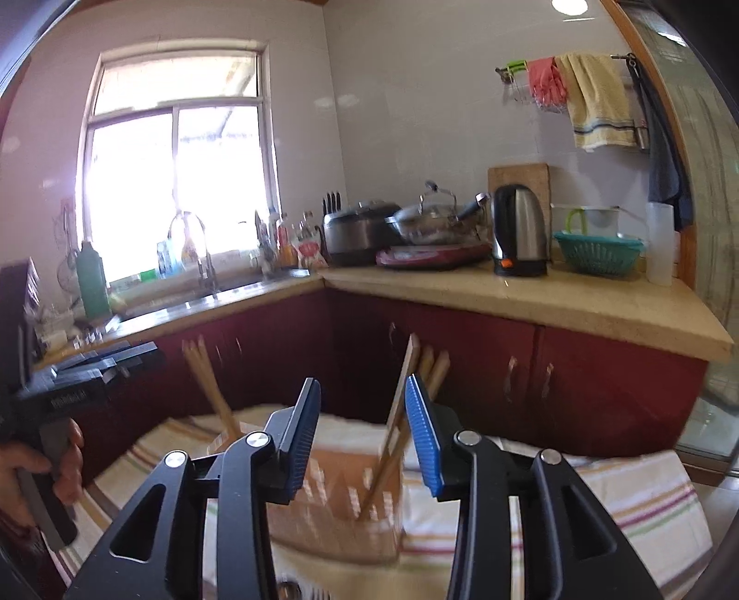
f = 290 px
Question: What is the depth value of the point at <168, 193>? Answer in centimeters. Tell me briefly.
Answer: Approximately 111.7 cm.

Question: distance the point at <449, 334> and the point at <168, 193>
Answer in centimeters. Tell me briefly.
Answer: 146.8 cm or so.

Question: Say which is more distant from the camera: the point at <449, 334> or the point at <166, 276>. Tell me briefly.
Answer: The point at <166, 276>.

